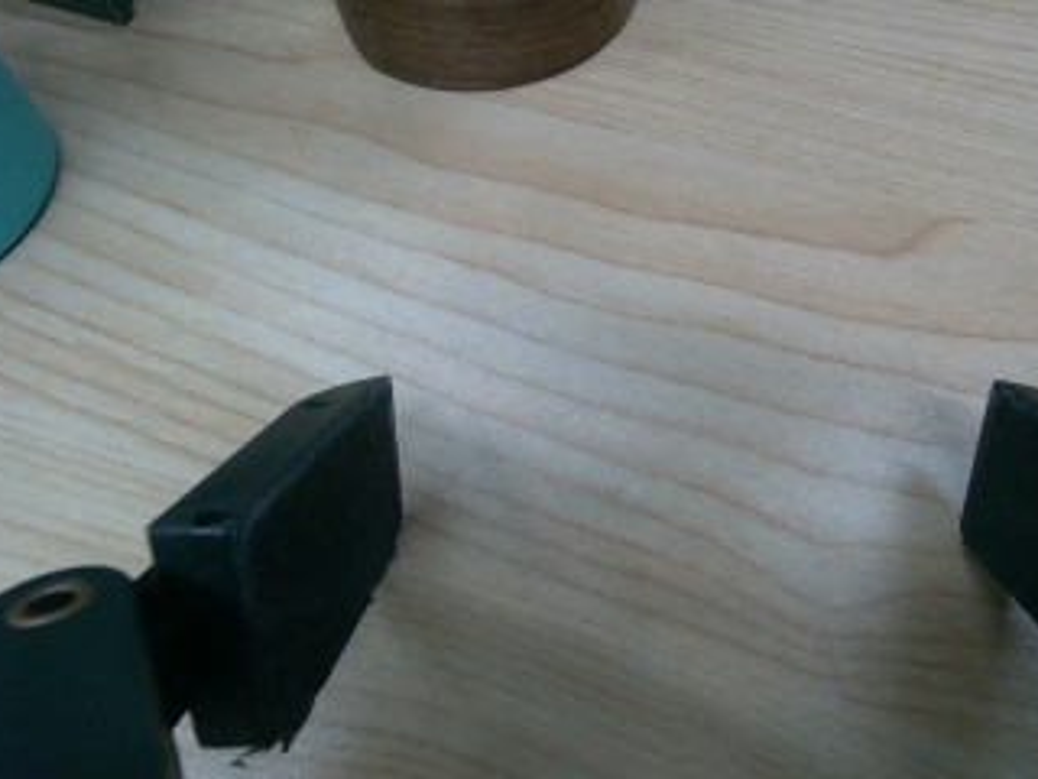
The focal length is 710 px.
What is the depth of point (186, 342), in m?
0.116
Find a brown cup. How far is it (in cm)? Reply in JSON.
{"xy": [452, 43], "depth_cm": 13.2}
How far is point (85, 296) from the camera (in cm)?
12.0
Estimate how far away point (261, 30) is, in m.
0.152
